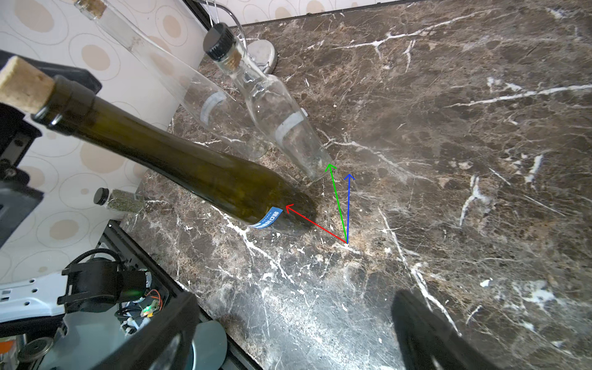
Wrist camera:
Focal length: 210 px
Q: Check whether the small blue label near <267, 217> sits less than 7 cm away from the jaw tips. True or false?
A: False.
